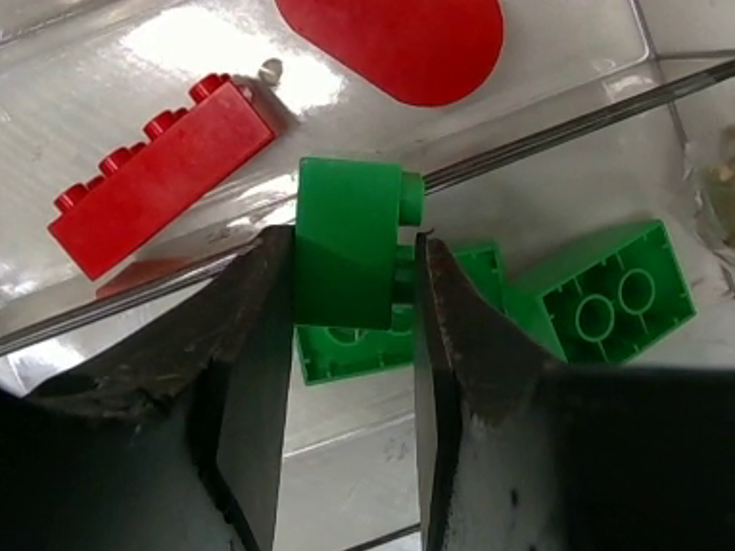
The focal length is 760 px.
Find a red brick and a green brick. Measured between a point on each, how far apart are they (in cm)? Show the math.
Red brick: pixel (164, 200), depth ≈ 19.7 cm
Green brick: pixel (352, 239), depth ≈ 14.2 cm
Difference across the image ≈ 5.2 cm
Depth difference = 19.7 − 14.2 = 5.5 cm
Distance = √(difference across the image² + depth difference²) = √(5.2² + 5.5²) = 7.6 cm
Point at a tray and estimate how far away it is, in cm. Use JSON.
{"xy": [39, 114], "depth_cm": 22.8}
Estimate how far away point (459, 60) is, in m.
0.193
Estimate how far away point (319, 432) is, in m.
0.241
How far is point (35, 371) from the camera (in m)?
0.238
